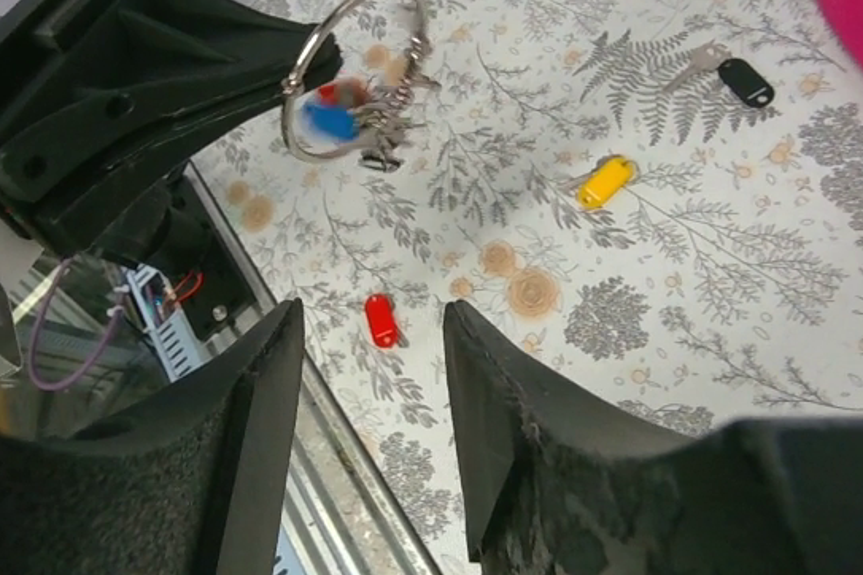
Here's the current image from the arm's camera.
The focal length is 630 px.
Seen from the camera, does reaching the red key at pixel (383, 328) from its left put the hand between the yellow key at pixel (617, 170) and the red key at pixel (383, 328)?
No
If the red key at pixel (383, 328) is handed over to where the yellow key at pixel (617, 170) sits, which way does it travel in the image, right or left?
Right
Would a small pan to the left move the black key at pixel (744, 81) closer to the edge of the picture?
Yes
